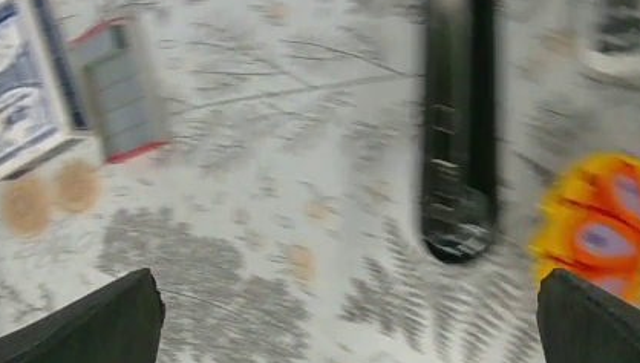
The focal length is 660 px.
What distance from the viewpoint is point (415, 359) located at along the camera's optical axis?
295 mm

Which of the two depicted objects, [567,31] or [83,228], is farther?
[83,228]

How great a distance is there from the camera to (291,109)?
31.8cm

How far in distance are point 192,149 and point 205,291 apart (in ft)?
0.240

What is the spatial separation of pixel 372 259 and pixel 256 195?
6.7 cm

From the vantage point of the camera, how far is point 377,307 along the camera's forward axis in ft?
0.992

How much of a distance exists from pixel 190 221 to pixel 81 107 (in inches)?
3.44

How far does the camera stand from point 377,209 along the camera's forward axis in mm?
302

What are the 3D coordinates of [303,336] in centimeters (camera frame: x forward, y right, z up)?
(31.8, -0.7, -7.5)

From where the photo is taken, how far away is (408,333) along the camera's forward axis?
0.296m

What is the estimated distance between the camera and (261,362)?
32.8cm

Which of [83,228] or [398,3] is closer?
[398,3]

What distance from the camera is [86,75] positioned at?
0.360m

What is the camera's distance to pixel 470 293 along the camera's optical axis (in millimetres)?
285

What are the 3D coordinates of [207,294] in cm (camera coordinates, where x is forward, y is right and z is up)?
(34.0, -5.7, -5.8)

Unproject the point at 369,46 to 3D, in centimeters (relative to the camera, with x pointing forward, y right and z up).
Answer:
(30.2, 2.3, 6.1)

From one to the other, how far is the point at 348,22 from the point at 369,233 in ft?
0.319

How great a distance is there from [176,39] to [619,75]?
21.2cm

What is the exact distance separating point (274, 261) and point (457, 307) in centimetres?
9.1

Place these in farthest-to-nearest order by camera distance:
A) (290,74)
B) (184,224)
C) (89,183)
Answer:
1. (89,183)
2. (184,224)
3. (290,74)

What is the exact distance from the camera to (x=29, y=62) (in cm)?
36.0

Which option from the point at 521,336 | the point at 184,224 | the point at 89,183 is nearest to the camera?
the point at 521,336

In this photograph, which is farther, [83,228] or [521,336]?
[83,228]
